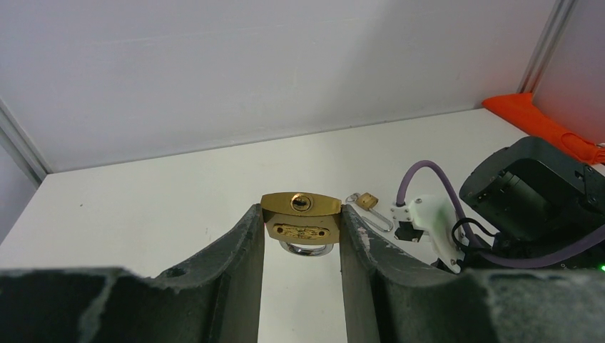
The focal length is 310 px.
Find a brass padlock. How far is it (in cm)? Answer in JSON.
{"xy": [301, 214], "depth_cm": 13.6}
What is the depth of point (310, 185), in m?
0.590
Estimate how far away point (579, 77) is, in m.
0.704
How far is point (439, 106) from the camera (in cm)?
80.5
